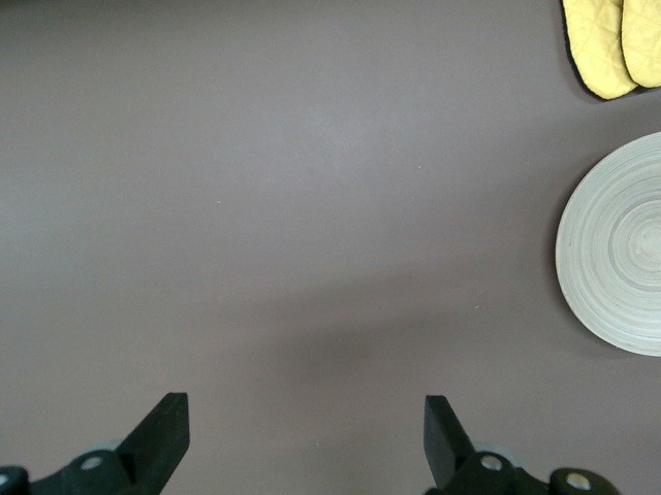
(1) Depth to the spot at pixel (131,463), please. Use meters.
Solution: Roughly 0.113 meters
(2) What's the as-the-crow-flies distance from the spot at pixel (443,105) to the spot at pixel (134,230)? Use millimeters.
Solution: Roughly 461 millimeters
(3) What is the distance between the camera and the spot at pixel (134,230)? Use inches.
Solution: Roughly 22.3 inches
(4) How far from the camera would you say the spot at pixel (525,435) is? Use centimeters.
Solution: Roughly 59.0 centimeters
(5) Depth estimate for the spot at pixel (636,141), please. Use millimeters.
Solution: Roughly 522 millimeters
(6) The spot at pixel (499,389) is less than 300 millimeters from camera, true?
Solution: Nope
